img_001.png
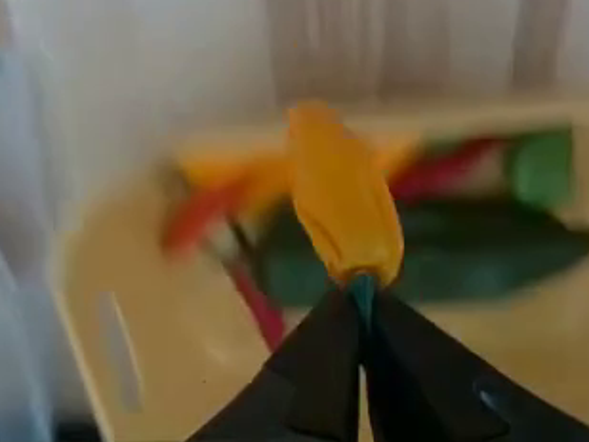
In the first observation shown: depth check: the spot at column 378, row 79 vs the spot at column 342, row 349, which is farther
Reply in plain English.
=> Measured from the camera, the farther of the spot at column 378, row 79 and the spot at column 342, row 349 is the spot at column 378, row 79.
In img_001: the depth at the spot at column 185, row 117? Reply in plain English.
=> As far as I can tell, the spot at column 185, row 117 is 23.0 centimetres from the camera.
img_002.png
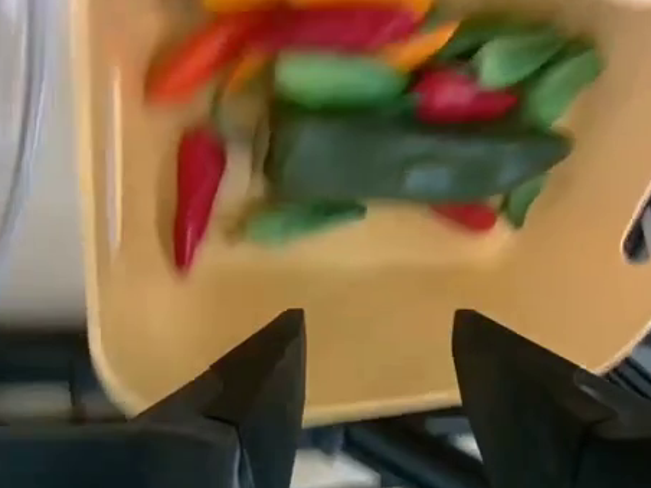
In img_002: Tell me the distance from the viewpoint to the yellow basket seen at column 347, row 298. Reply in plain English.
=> The yellow basket seen at column 347, row 298 appears at a camera distance of 20.3 centimetres.
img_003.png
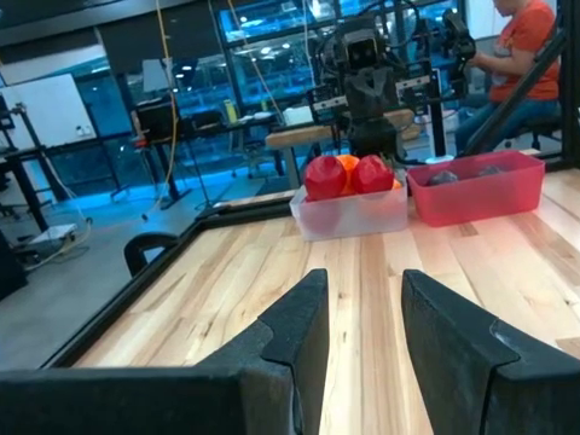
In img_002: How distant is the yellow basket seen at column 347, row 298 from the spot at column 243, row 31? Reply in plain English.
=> In the real scene, the spot at column 243, row 31 and the yellow basket seen at column 347, row 298 are separated by 11.1 centimetres, point to point.
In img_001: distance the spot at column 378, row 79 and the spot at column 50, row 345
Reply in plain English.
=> A string stretched from the spot at column 378, row 79 to the spot at column 50, row 345 would measure 18.5 centimetres.
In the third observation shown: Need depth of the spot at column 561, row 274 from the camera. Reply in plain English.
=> The camera is separated from the spot at column 561, row 274 by 38.2 centimetres.
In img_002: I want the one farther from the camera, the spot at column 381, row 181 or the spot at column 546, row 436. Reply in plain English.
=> Of the spot at column 381, row 181 and the spot at column 546, row 436, the one with the larger depth is the spot at column 381, row 181.
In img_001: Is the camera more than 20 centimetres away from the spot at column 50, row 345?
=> yep
